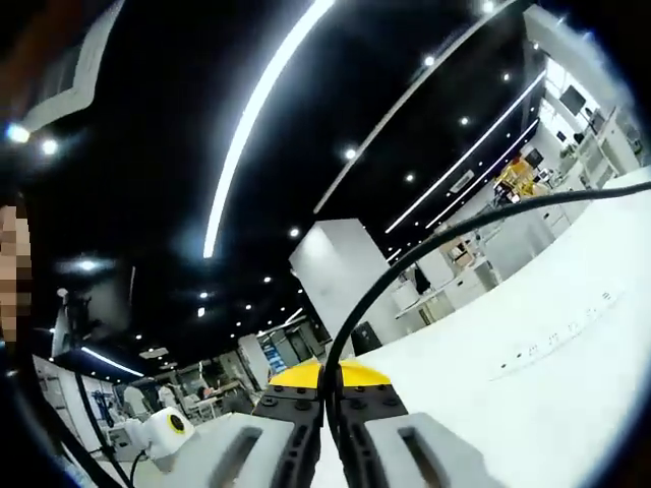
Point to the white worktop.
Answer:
(570,417)

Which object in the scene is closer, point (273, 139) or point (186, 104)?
point (186, 104)

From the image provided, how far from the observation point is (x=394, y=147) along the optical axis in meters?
3.176

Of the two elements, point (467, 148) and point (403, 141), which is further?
point (467, 148)

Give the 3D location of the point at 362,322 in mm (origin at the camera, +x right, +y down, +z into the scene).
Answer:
(466, 894, 2917)

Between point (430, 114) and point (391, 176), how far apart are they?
1498mm

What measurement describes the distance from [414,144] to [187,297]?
537.4cm

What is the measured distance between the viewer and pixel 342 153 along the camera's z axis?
9.241 ft

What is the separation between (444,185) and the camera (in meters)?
4.713

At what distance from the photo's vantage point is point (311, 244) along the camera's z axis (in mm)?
3477

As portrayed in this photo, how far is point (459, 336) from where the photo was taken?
1.859 feet

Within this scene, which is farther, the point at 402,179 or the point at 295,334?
the point at 295,334

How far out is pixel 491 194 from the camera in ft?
15.192

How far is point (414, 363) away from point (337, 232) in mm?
2945

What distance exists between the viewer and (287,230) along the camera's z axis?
152.70 inches

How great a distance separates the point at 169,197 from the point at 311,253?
7.619 feet

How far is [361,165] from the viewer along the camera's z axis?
10.653 feet

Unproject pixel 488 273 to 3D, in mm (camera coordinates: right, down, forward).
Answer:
(1830, 168, 1981)
